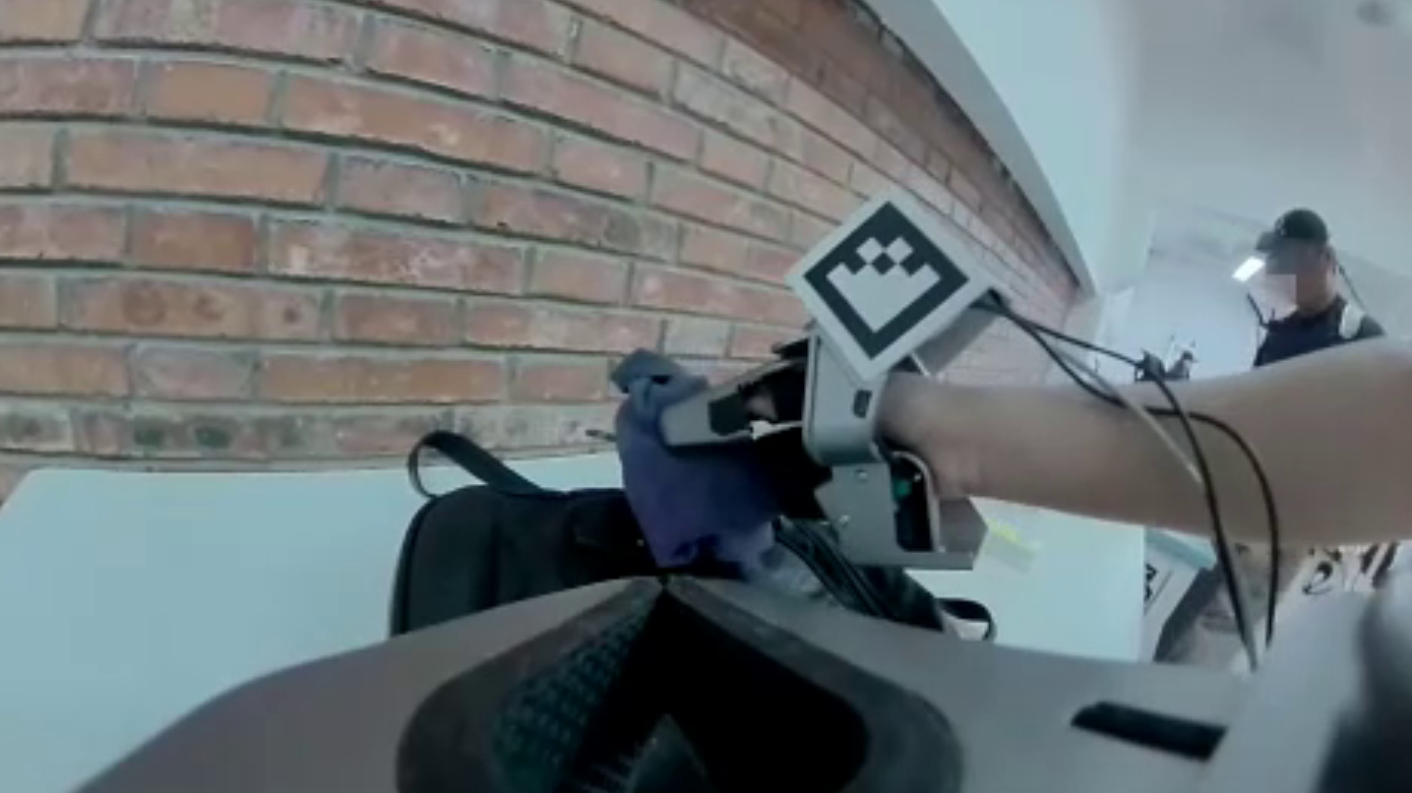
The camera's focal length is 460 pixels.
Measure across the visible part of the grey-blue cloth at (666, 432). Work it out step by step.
Physical size ≈ 15.3 cm
Edge pixels: (628, 355), (732, 563)
Apparent size = √((732 − 628)² + (563 − 355)²) = 233 px
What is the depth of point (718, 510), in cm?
25.0
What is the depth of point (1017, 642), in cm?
34.4
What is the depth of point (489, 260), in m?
0.425
